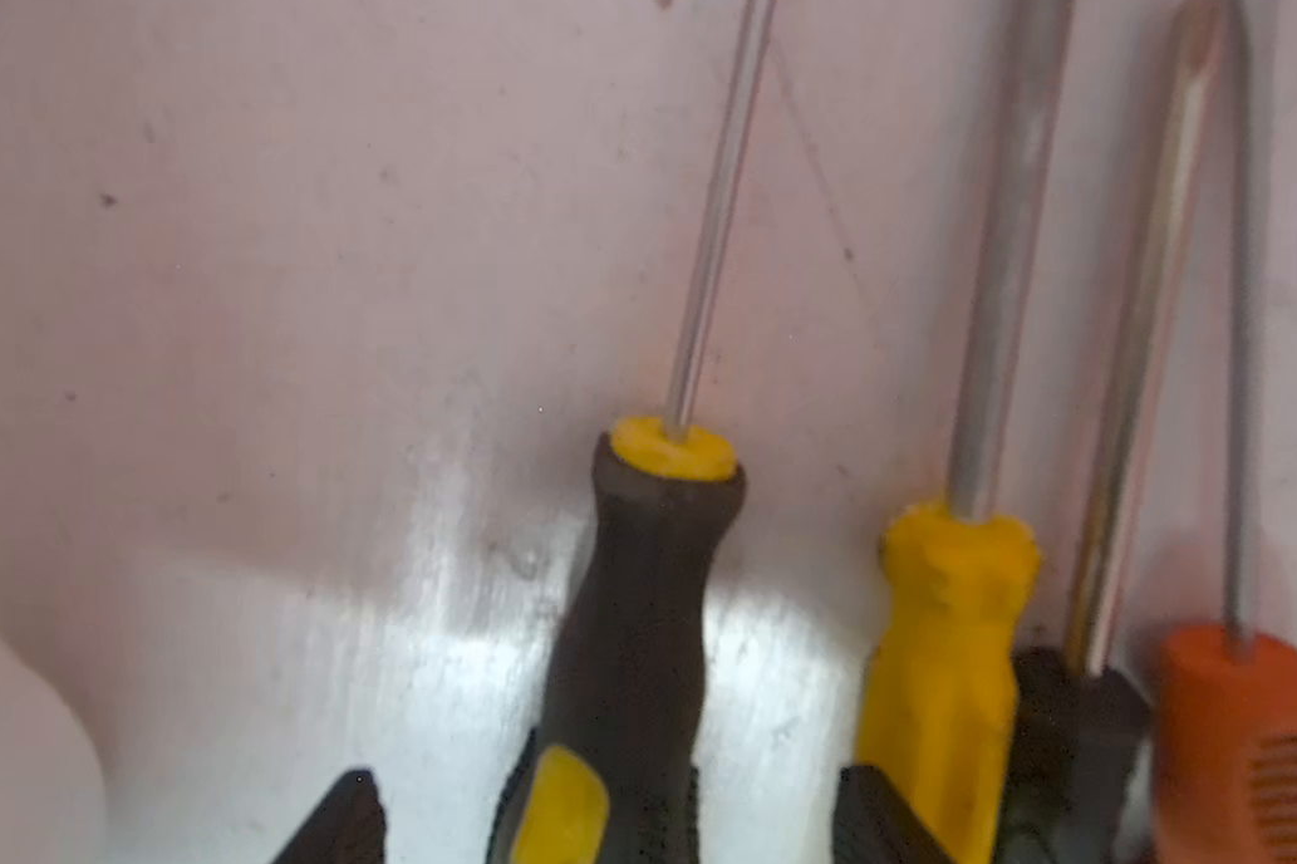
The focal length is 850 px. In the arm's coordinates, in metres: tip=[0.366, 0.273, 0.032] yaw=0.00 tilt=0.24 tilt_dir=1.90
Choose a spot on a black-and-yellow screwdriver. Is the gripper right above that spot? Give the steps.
Black-and-yellow screwdriver: pixel (619, 726)
Where the gripper would land: (632, 814)
Offset right in the picture ≈ -0.002 m
Offset up in the picture ≈ 0.012 m
Picture right, in the arm's axes = (cos(yaw), sin(yaw)) = (cos(0.00), sin(0.00)) = (1.000, 0.000)
Picture up, in the arm's axes = (-sin(yaw), cos(yaw)) = (0.000, 1.000)
Move = offset right * picture right + offset up * picture up = -0.002 * (1.000, 0.000) + 0.012 * (0.000, 1.000) = (-0.002, 0.012) m
Target = tip + move = (0.366, 0.273) + (-0.002, 0.012) = (0.364, 0.285) m
Length of the move = sqrt((-0.002)^2 + 0.012^2) = 0.012 m
Lined up (within 0.02 m)? 0.012 < 0.02, so yes
